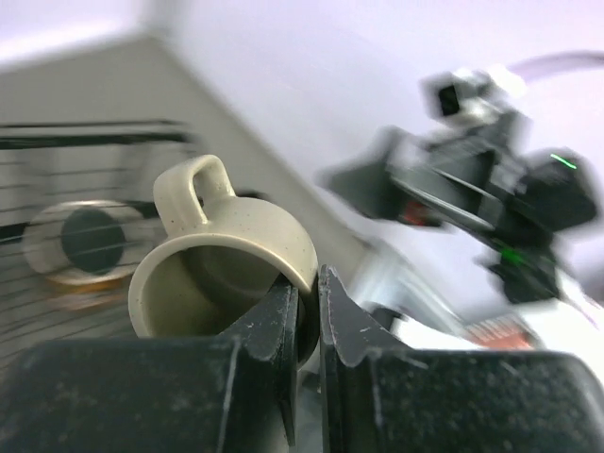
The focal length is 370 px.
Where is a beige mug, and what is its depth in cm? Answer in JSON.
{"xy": [262, 244], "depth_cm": 11.8}
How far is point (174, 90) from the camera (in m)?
0.764
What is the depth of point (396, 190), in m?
0.375
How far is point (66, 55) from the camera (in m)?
0.666
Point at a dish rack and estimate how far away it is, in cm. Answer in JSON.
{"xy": [66, 164], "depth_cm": 57.3}
